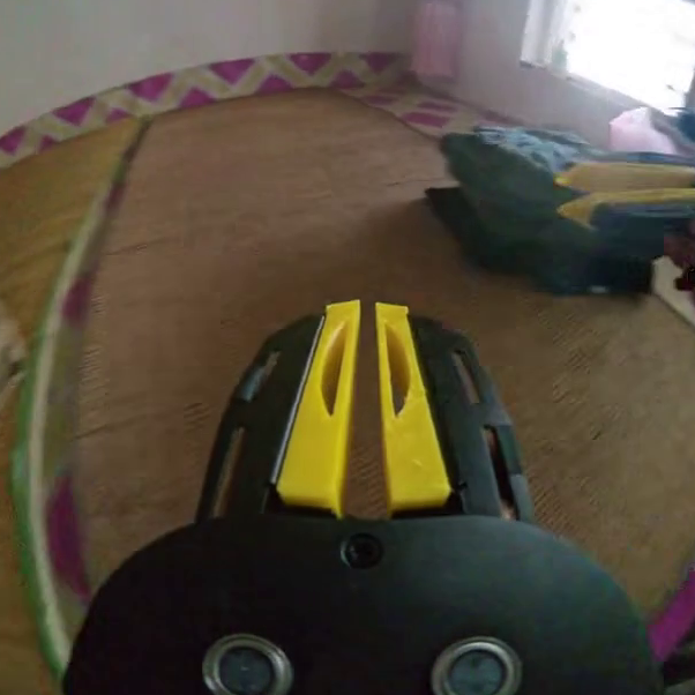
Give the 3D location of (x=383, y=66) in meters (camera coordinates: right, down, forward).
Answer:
(0.202, -1.792, 1.581)

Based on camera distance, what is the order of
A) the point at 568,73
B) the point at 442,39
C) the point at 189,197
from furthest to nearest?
the point at 442,39 → the point at 568,73 → the point at 189,197

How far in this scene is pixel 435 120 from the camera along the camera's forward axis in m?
1.157

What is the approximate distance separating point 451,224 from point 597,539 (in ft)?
1.985

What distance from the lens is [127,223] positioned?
620mm

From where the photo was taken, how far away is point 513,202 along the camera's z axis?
51.9cm

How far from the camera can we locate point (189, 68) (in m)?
1.234

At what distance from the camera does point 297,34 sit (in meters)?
1.286

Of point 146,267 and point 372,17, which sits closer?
point 146,267

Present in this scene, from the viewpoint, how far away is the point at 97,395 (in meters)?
0.374

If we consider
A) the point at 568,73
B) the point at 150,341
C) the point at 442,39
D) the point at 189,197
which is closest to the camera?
the point at 150,341

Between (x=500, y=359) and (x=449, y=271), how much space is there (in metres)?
0.192

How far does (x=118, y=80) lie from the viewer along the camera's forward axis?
110.0 cm

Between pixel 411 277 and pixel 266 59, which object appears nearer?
pixel 411 277

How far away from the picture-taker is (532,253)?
0.564 metres

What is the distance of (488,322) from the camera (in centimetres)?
46.2

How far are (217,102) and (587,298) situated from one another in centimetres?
190.8

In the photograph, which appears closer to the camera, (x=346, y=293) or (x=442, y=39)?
(x=346, y=293)

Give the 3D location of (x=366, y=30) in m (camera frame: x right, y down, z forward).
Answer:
(0.073, -1.905, 1.369)

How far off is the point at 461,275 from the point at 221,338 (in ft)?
1.312

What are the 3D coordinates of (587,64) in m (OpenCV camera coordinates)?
(1.131, -1.313, 0.875)

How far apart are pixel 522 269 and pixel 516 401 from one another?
0.952 feet

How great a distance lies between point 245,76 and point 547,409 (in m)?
2.081
